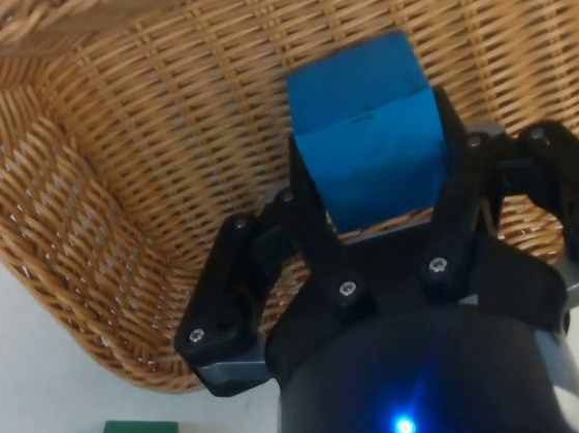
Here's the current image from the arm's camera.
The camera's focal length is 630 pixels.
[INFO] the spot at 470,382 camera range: 10.8 centimeters.
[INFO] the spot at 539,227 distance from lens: 27.8 centimeters.
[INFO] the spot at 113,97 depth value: 27.4 centimeters.
